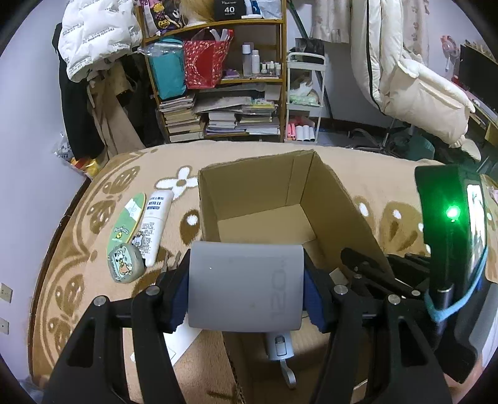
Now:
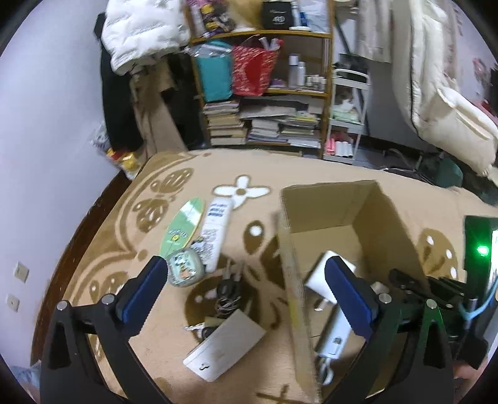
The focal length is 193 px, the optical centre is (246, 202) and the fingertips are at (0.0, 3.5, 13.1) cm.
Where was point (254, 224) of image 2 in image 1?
[190, 214]
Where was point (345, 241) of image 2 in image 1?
[293, 221]
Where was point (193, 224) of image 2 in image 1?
[134, 220]
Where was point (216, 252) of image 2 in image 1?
[154, 245]
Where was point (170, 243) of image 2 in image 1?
[114, 241]
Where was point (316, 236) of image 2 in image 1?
[258, 218]
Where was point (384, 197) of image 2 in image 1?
[324, 167]
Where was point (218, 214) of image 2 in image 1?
[155, 207]
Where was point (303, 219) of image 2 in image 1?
[236, 201]
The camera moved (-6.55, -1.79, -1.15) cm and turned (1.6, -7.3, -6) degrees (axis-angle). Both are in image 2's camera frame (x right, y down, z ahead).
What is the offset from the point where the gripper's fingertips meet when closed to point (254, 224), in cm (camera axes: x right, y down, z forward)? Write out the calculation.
In image 1: (190, 214)
Lens distortion: small
Corrected for the turn = (190, 214) rotated by (-1.6, 7.3, 6) degrees = (215, 214)
Disparity in x = 215 - 254 = -39 px
Pixels from centre = 215 - 246 = -31 px
Depth = (focal length * move right - pixels from centre * move ahead) / disparity = (193 * (-6.55) - (-31) * (-1.15)) / (-39) = (-1264.15 - 35.65) / (-39) = -1299.8 / (-39) = 33.3 cm
Right of the camera = (x - centre x) * depth / focal length = (254 - 246) * 33.3 / 193 = 1.4 cm
Down from the camera = (y - centre y) * depth / focal length = (224 - 202) * 33.3 / 193 = 3.8 cm
From the fingertips = (right, down, depth) - fingertips = (1.4, 3.8, 33.3) - (0.0, 3.5, 13.1) = (1.4, 0.3, 20.2) cm
Between the fingers? no
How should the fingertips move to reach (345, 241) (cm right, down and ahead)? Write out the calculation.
In image 1: (293, 221)
Lens distortion: too large to triangulate
Depth by eye: about 28.6 cm
Right of the camera: about 16.6 cm
Down from the camera: about 6.4 cm
From the fingertips = (right, down, depth) - fingertips = (16.6, 6.4, 28.6) - (0.0, 3.5, 13.1) = (16.6, 2.9, 15.5) cm
Between the fingers? no
